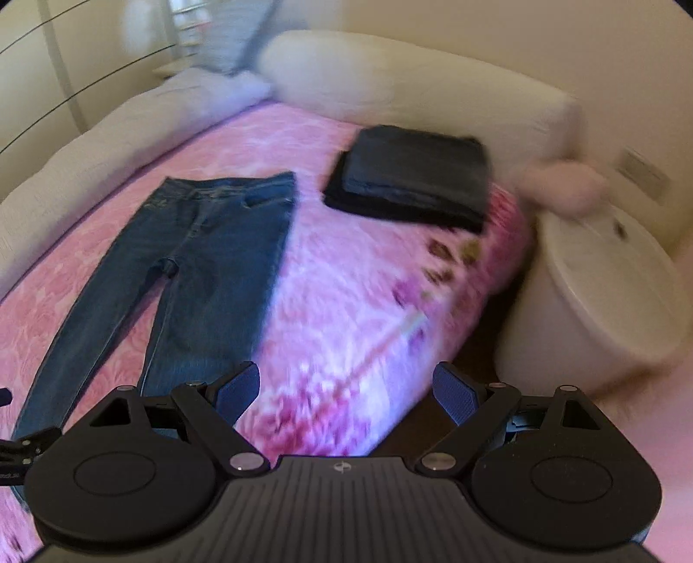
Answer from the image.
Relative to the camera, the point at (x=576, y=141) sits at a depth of 58 centimeters.
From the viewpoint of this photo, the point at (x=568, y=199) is 55 centimeters away.
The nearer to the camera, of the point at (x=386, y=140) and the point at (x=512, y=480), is the point at (x=512, y=480).
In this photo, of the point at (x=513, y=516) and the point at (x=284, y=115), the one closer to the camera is the point at (x=513, y=516).
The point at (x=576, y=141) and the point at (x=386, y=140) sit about 50 centimeters from each other.
